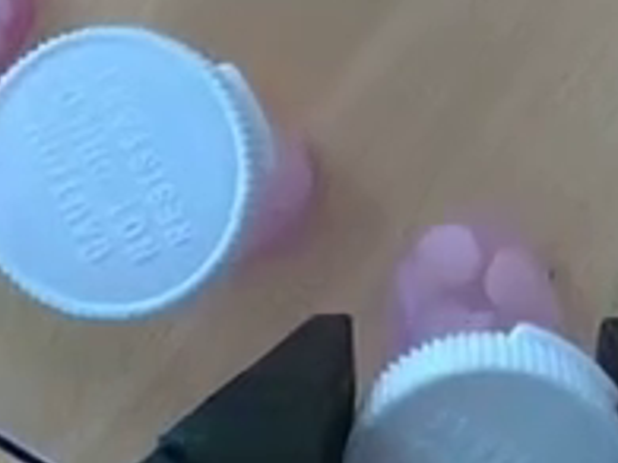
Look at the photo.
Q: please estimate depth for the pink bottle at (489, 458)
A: 87 millimetres
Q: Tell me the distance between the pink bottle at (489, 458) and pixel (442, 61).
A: 75 millimetres
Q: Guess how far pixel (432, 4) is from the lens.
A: 148 millimetres
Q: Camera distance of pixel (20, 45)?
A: 157 millimetres
